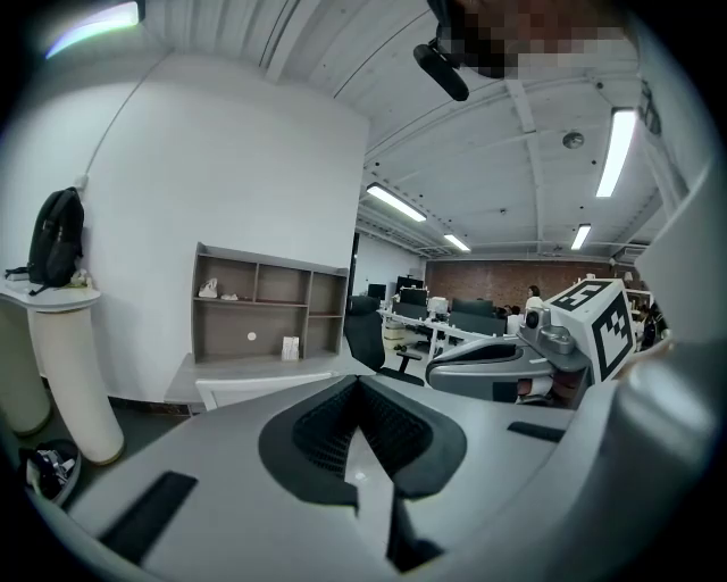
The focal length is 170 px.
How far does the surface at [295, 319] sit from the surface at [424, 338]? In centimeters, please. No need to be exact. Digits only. 406
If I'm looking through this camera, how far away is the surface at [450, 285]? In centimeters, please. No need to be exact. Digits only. 531
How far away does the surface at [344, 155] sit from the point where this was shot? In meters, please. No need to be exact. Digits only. 1.20
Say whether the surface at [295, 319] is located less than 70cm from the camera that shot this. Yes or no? No.
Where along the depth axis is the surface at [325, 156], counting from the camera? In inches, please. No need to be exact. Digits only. 43
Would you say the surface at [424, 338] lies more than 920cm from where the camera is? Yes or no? No.
